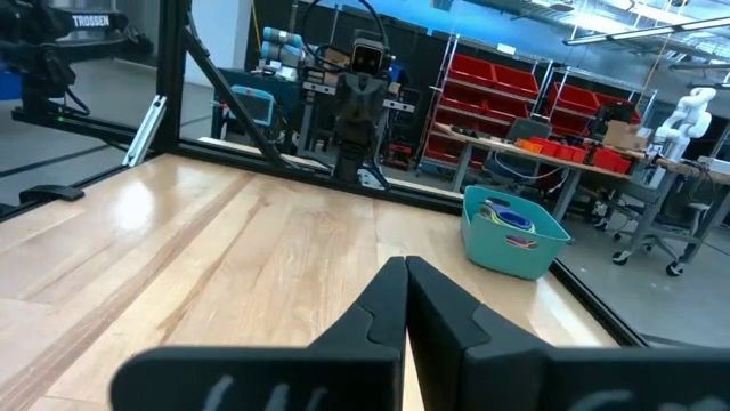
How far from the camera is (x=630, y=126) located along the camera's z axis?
3.410 meters

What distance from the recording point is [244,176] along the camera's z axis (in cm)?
68.2

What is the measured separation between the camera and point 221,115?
2.695m

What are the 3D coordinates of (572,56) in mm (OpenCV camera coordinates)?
(2619, -1922, 4667)

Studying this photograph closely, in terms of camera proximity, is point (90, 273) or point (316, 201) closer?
point (90, 273)

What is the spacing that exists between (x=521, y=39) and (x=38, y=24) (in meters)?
5.045

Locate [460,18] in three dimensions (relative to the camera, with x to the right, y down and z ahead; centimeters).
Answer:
(115.6, -233.3, 454.5)

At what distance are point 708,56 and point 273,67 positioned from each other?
5.218 meters

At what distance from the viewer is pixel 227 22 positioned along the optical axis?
430.3 centimetres

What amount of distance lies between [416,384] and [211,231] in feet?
1.023

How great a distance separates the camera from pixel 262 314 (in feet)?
1.133

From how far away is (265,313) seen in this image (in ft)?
1.142

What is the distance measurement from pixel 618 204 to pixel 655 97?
204.2 cm

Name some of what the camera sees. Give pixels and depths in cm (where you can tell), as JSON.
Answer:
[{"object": "measuring cups", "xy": [509, 215]}, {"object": "basket", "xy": [511, 254], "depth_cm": 54.0}]

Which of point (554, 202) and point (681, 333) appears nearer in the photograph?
point (681, 333)

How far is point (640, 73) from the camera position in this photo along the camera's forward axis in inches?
183.15

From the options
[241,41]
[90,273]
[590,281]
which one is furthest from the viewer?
[241,41]

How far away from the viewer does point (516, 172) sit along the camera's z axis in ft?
11.842
